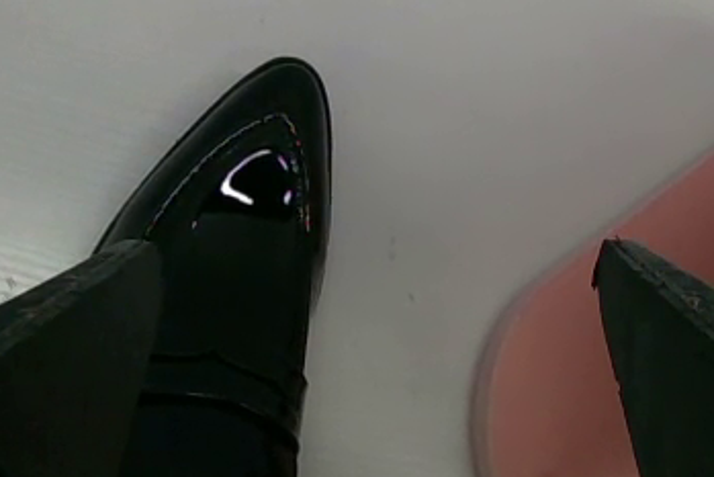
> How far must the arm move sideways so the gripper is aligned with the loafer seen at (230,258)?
2.4 in to the left
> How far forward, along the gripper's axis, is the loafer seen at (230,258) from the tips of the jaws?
~3.1 in
